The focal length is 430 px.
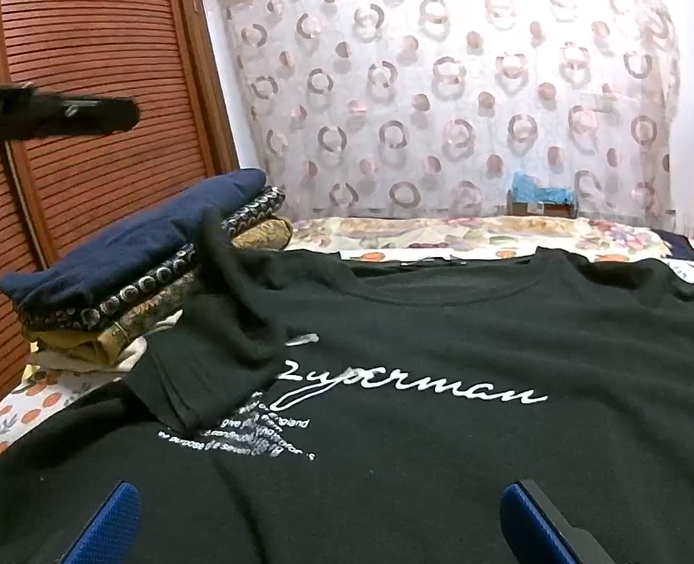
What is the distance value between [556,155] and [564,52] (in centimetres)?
52.8

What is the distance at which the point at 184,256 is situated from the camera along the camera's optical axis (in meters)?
0.409

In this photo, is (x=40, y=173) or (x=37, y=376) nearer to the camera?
(x=37, y=376)

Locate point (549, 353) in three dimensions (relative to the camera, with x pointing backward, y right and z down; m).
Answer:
(-0.262, 0.133, 0.041)

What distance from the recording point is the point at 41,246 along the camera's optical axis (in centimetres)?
80.1

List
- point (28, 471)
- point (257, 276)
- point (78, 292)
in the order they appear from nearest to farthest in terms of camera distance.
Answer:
point (28, 471)
point (78, 292)
point (257, 276)

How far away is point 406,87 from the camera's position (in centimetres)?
202.4

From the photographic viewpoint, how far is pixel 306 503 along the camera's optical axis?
0.187 metres

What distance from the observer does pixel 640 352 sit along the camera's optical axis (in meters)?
0.239

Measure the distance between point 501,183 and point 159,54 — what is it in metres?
1.617

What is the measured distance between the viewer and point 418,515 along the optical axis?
0.562 feet

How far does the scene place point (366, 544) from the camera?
15.9cm

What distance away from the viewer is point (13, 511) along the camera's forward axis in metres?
0.188

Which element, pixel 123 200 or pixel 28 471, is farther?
pixel 123 200

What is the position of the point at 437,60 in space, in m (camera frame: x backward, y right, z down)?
(-1.915, 0.445, -1.104)

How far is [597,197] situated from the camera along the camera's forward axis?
1.854 meters

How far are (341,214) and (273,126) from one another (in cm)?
62.8

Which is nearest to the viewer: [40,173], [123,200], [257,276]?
[257,276]

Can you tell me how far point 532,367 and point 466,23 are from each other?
208.3 cm

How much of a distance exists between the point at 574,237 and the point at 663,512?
124.0 cm

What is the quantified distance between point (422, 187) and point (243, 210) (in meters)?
1.810

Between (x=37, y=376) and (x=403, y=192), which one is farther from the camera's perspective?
(x=403, y=192)

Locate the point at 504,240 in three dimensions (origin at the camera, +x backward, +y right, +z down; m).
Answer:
(-1.252, 0.471, -0.137)
